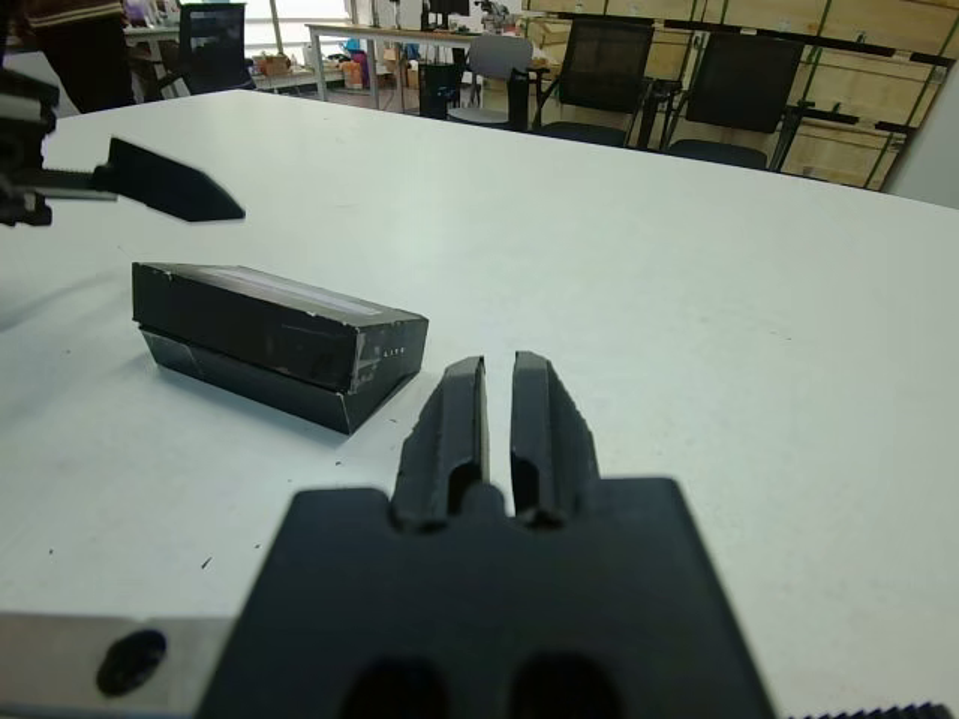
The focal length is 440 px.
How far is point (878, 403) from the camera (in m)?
0.208
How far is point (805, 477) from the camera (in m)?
0.172
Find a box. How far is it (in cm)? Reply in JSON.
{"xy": [315, 352], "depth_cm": 16.0}
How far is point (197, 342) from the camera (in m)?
0.179
